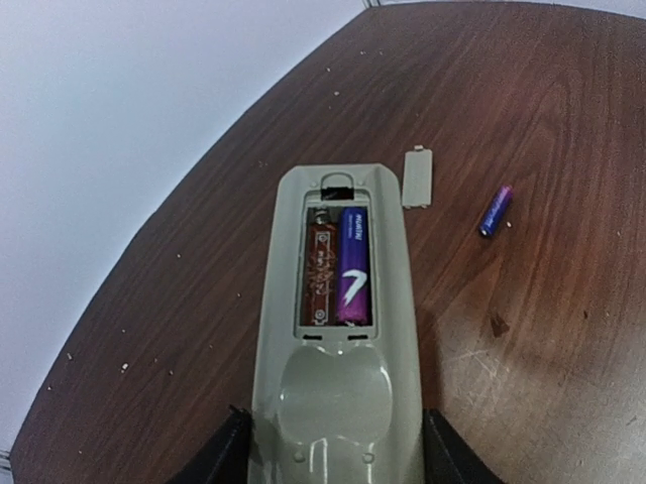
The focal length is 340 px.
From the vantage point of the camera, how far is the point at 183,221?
39.3cm

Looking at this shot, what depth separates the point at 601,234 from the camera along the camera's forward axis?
7.13 inches

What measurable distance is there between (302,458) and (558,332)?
0.169m

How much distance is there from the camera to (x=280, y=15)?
19.35 inches

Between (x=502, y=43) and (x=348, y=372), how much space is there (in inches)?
17.48

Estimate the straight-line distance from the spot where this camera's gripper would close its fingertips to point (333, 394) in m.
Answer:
0.019

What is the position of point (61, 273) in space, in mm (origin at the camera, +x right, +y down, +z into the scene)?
(-395, 32, 387)

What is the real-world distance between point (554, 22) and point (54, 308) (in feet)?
2.745

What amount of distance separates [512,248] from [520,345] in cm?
6.7

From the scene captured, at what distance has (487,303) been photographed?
196 millimetres

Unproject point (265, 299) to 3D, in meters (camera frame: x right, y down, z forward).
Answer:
(-0.020, 0.015, 0.103)

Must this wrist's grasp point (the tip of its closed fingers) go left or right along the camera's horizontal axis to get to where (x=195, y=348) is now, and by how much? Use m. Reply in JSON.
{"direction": "left", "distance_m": 0.121}

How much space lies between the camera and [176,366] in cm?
27.2

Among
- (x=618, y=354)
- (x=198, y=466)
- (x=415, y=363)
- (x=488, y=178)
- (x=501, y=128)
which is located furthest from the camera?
(x=501, y=128)

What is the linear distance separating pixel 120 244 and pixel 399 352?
0.489 metres

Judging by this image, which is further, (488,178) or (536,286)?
(488,178)

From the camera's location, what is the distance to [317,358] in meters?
0.089

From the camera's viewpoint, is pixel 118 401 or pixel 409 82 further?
pixel 409 82

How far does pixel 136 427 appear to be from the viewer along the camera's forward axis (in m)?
0.253

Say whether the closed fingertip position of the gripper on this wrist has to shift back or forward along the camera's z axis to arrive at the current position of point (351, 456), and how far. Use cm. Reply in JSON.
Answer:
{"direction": "back", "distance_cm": 2.0}

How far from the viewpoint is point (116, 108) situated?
0.375 m

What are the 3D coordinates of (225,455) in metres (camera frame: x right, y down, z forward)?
(-0.027, 0.052, 0.074)

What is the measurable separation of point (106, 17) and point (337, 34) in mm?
400

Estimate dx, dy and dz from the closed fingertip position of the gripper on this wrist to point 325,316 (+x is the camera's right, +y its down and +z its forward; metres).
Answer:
(-0.003, -0.034, 0.006)

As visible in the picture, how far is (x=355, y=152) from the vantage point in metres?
0.324

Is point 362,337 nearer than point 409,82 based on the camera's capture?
Yes

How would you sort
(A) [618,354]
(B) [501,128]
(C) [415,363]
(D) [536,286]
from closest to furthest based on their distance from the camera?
(C) [415,363] < (A) [618,354] < (D) [536,286] < (B) [501,128]
